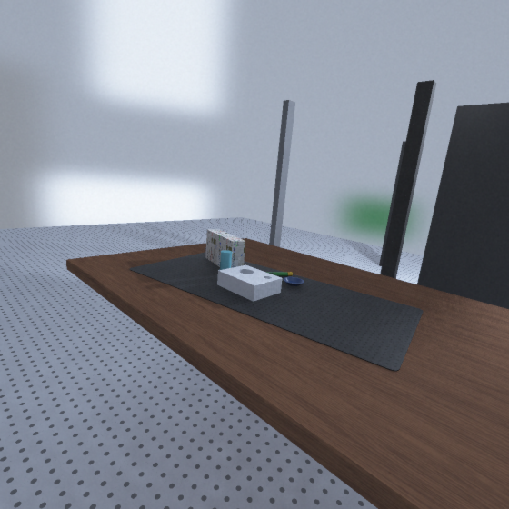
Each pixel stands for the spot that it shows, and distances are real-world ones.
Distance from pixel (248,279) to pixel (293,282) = 6.0 in
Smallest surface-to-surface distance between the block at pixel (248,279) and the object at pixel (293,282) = 1.9 in
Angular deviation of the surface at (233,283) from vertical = 1°
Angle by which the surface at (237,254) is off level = 90°
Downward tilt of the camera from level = 14°
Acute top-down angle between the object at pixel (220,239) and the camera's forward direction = 33°
